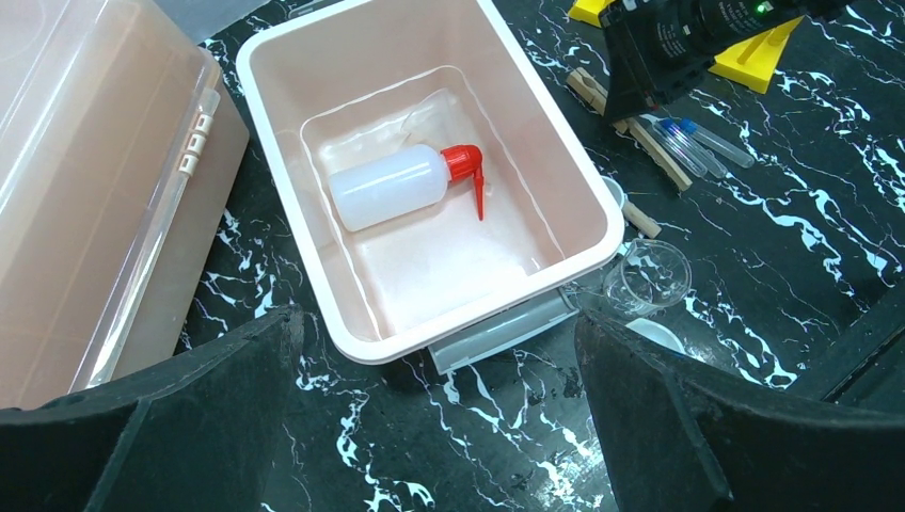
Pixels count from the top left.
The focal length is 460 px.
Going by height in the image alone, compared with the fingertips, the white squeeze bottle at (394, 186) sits higher.
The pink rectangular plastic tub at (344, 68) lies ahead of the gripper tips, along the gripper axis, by 33.4 centimeters.
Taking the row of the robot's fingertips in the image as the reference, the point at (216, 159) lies above it.
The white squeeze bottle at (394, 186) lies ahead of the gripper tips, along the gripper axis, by 24.9 centimeters.
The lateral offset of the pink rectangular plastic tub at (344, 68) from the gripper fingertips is 9.2 centimeters left.
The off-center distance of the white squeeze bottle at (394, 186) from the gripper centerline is 4.4 centimeters left.
